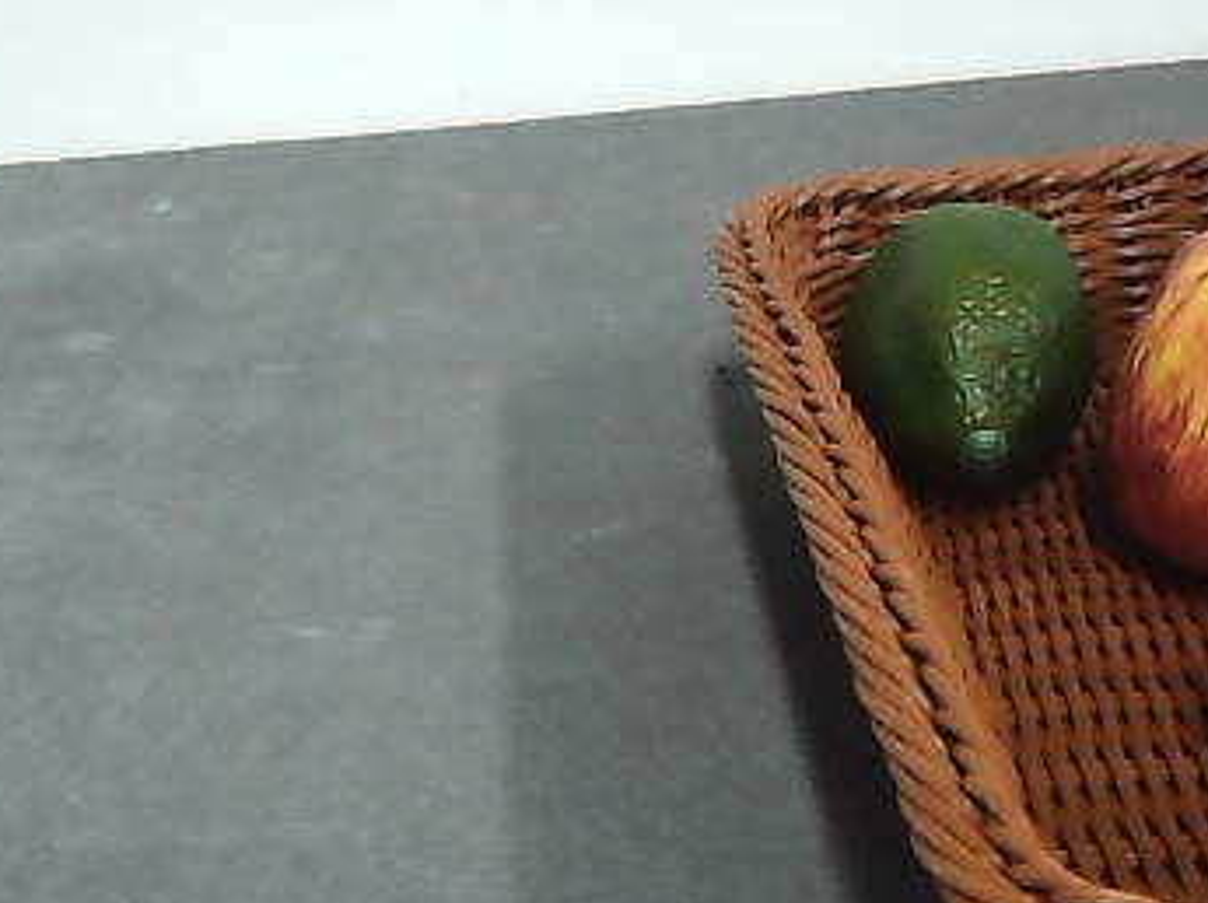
Panning which way, right or left, would be sensible if you want the green fruit near x=968, y=351 centred in the shot? right
If the basket near x=1045, y=680 gets towed away from the middle of the image, which side goes last, right or left? left
Say someone nudges the green fruit near x=968, y=351 straight away from the middle of the picture. Would it slide right or left? right
If the camera pans steadily, which direction, left or right, makes the basket near x=1045, y=680 drop out of view soonest? left
